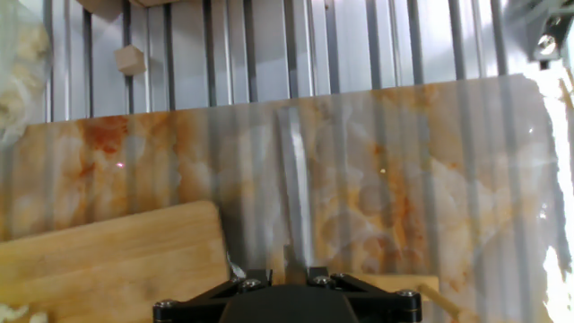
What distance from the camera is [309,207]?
0.384 m

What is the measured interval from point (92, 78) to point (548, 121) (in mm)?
441

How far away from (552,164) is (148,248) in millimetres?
381

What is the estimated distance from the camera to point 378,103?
0.390 m

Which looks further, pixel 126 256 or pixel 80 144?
pixel 80 144

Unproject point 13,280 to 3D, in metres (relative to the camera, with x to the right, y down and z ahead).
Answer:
(-0.252, 0.103, 0.367)

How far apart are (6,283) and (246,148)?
24.9 cm

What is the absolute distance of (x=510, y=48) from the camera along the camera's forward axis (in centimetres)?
38.9

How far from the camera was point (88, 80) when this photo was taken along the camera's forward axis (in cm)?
40.2

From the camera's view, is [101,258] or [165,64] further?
[165,64]

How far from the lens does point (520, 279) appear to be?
37.4cm

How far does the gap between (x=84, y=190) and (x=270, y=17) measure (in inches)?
9.70

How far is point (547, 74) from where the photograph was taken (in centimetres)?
38.6

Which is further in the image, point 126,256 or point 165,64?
point 165,64

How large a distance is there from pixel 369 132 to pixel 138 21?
0.253 m

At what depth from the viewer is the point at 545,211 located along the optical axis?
377 mm

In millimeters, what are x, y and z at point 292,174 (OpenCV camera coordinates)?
(2, 7, 387)

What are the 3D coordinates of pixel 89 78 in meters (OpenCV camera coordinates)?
(-0.199, -0.088, 0.402)

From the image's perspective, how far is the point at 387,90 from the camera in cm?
39.0

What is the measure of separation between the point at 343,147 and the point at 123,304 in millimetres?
246

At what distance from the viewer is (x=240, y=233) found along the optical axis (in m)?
0.384
